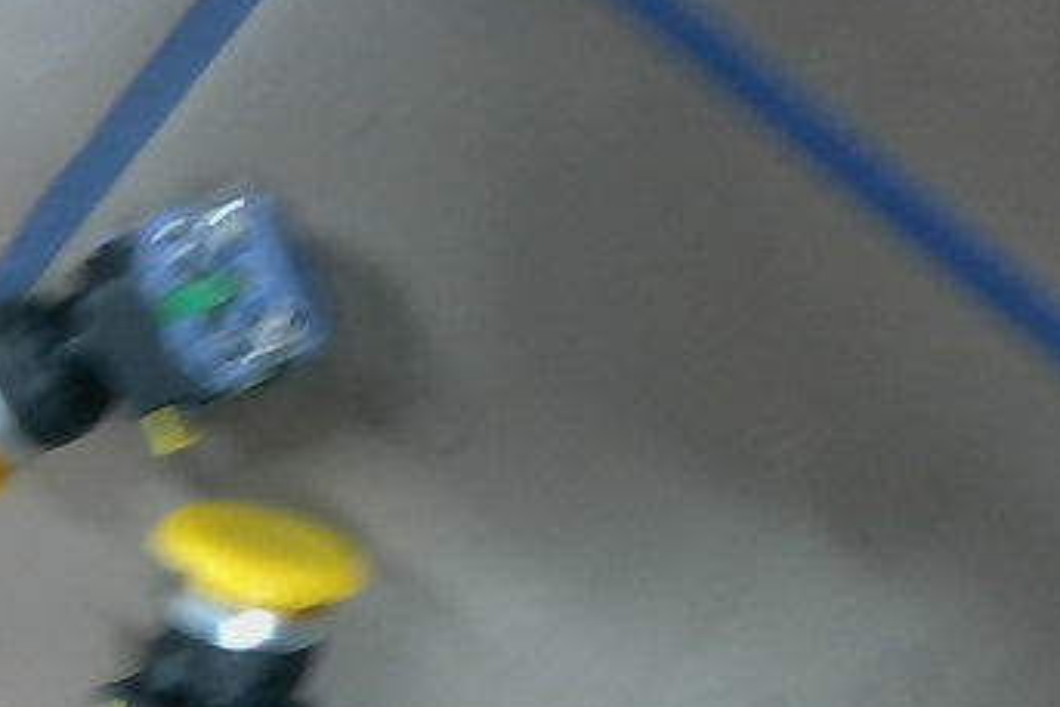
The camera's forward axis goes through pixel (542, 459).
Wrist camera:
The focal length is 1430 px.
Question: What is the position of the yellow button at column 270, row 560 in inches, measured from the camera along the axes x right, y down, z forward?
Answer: (-2.1, 0.8, 10.8)

